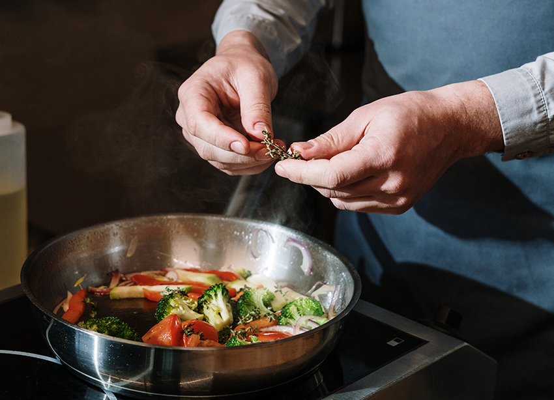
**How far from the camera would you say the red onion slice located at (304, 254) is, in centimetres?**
68 centimetres.

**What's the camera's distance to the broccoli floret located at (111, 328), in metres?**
0.57 metres.

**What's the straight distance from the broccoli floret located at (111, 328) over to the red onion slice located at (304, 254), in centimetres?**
19 centimetres.

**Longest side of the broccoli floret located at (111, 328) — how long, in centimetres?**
5 centimetres.

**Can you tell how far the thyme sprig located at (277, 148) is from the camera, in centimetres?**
60 centimetres.

